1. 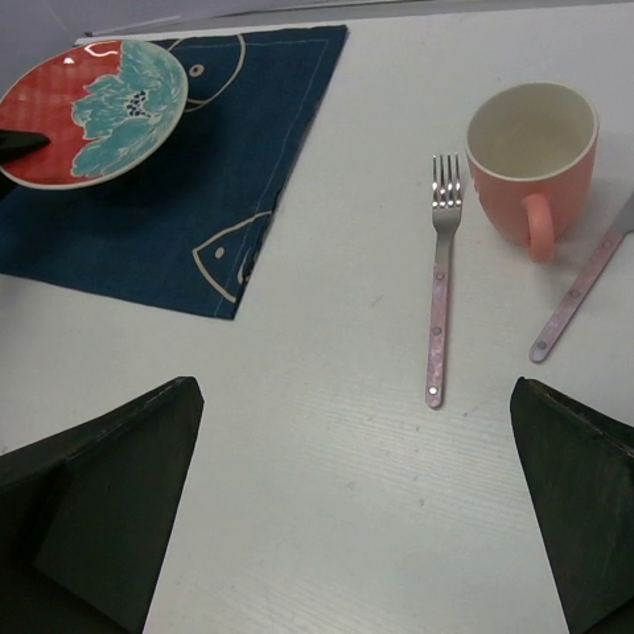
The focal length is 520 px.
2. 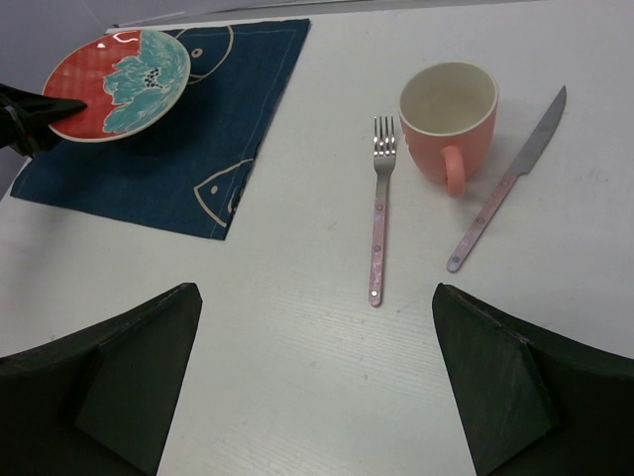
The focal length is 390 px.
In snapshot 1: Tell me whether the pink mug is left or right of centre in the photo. right
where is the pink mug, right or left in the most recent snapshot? right
